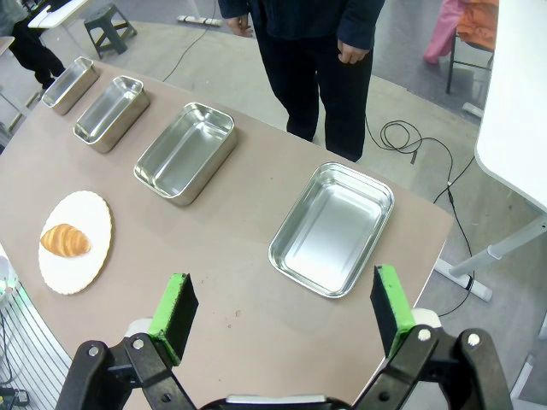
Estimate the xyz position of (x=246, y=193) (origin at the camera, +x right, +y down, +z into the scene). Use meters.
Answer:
(-0.047, -0.030, 0.522)

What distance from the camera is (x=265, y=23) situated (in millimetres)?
741

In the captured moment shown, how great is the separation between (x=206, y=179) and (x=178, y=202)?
6.4 centimetres

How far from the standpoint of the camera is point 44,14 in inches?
55.90

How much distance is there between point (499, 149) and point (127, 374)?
660mm

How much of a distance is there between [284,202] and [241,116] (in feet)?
0.67

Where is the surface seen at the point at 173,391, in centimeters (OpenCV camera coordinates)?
(-2.9, 5.2, 7.5)

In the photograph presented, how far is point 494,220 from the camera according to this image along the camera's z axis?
1241 millimetres

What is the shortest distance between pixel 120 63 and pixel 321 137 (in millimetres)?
1894

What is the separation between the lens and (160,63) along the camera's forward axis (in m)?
2.09

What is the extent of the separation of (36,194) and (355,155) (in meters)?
1.23

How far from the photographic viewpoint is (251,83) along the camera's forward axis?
6.042ft

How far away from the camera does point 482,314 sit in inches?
42.78

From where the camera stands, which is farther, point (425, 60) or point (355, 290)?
point (425, 60)

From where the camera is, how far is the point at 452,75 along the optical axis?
1624 millimetres

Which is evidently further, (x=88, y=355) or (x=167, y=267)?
(x=167, y=267)

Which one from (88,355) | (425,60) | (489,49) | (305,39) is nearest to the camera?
(88,355)

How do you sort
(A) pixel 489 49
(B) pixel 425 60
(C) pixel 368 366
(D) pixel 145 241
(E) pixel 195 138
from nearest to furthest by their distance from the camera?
(C) pixel 368 366 < (D) pixel 145 241 < (E) pixel 195 138 < (A) pixel 489 49 < (B) pixel 425 60

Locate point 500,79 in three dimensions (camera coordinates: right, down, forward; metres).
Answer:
(0.541, -0.314, 0.546)

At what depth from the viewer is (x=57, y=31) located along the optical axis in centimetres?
273.8

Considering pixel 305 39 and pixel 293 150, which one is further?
pixel 305 39

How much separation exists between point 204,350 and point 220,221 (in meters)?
0.21

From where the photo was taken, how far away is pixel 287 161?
1.738 feet
